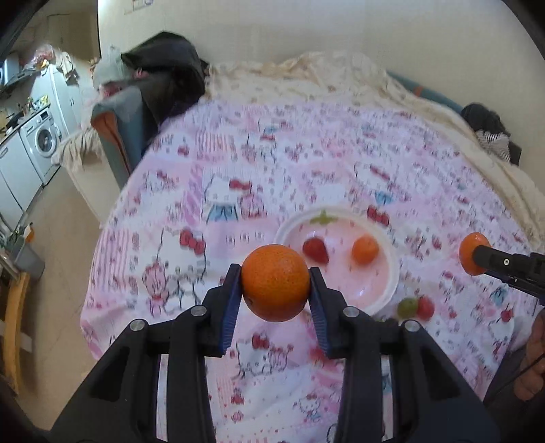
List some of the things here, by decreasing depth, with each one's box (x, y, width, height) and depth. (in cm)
1. beige blanket: [202, 51, 343, 200], 110.4 cm
2. black cloth: [121, 31, 87, 95], 77.0 cm
3. red strawberry: [302, 237, 27, 27], 29.6 cm
4. pink plate: [275, 207, 125, 108], 28.0 cm
5. green fruit: [397, 297, 21, 22], 23.2 cm
6. red strawberry: [417, 296, 18, 25], 22.4 cm

